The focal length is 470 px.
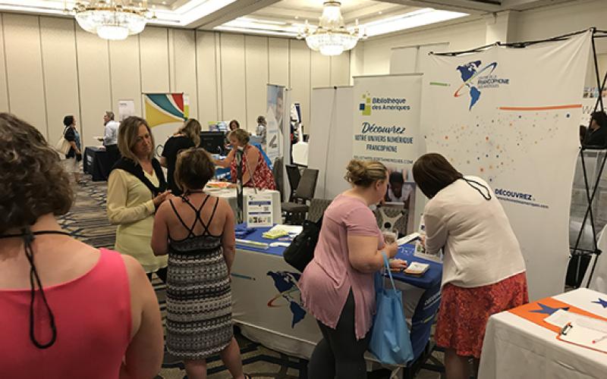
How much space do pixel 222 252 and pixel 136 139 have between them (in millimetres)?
965

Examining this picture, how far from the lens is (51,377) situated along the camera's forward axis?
34.7 inches

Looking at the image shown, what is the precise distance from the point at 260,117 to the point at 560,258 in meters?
8.83

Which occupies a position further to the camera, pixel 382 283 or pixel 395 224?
pixel 395 224

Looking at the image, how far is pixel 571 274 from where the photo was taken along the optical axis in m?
3.33

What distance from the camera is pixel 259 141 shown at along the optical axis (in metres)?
10.1

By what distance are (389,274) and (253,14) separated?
1127 cm

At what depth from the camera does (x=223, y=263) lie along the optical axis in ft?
7.93

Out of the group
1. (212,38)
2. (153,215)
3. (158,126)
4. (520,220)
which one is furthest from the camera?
(212,38)

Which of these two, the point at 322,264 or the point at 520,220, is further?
the point at 520,220

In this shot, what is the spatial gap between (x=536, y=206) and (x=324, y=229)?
6.53 feet

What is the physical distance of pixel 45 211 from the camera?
88 centimetres

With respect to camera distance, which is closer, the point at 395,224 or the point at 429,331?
the point at 429,331

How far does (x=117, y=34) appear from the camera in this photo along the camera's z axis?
7.80 m

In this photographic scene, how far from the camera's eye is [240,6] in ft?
28.8

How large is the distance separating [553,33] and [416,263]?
26.0 feet

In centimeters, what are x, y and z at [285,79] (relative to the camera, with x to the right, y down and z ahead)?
(-52, -322, 1383)

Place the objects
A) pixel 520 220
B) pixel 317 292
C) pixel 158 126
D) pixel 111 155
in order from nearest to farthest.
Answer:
pixel 317 292 < pixel 520 220 < pixel 158 126 < pixel 111 155

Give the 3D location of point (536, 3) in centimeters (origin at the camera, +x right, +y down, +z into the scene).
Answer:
(422, -337, 851)

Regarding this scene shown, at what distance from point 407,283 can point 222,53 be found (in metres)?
11.3

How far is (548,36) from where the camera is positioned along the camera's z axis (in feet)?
29.0

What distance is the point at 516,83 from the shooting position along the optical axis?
11.6 ft

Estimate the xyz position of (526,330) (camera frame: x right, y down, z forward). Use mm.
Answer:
(890, 560, 1874)
